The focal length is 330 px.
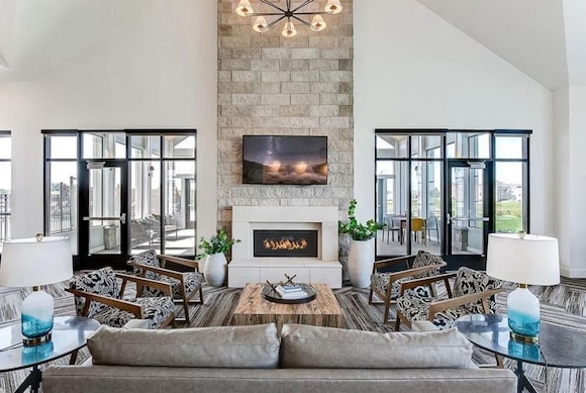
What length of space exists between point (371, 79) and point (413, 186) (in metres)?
2.05

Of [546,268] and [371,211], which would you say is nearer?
[546,268]

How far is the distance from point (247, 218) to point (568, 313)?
4507 millimetres

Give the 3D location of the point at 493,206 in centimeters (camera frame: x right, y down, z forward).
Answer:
(365, 19, 594)

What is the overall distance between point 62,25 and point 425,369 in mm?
6385

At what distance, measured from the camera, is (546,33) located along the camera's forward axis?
4855mm

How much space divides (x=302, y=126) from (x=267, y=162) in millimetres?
853

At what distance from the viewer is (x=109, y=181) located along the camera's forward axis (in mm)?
5896

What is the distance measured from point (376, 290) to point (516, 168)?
4.09m

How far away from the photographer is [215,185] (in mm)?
5758

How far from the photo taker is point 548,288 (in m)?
4.86

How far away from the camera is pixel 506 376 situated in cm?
126

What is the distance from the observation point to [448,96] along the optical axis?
19.0 ft

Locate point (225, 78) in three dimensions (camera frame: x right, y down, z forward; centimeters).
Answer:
(-114, -200, 555)

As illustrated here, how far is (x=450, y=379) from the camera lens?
1251 mm

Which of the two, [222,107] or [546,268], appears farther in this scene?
[222,107]

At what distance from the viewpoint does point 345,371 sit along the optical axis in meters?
1.29

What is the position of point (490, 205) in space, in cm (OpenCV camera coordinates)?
(361, 17, 595)

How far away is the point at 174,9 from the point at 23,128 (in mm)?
3407

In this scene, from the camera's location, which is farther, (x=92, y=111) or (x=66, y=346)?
(x=92, y=111)

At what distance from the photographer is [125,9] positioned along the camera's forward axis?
5.51 metres
